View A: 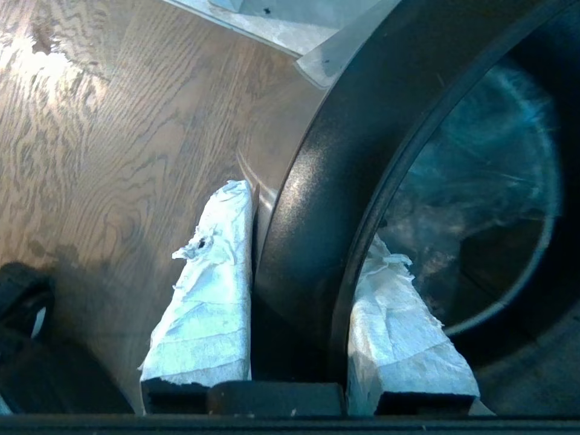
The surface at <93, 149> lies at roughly 57.2 cm from the camera.
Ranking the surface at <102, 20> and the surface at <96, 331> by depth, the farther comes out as the surface at <96, 331>.
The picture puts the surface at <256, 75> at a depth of 55.1 cm.
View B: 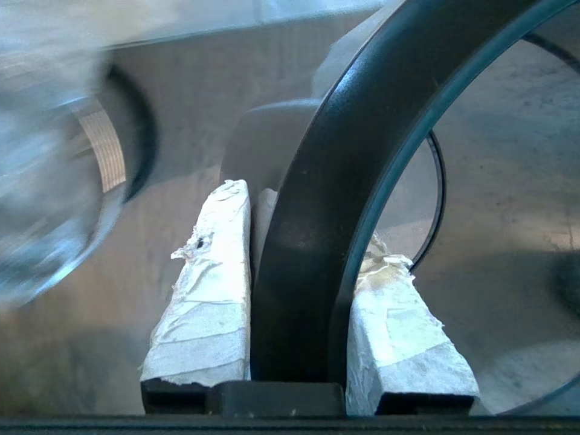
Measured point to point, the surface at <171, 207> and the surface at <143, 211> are 4.6 cm apart.
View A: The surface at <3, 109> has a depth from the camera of 56.3 cm.
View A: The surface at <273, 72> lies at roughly 55.0 cm from the camera.
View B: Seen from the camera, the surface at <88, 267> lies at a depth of 59.7 cm.
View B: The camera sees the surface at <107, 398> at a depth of 66.0 cm.
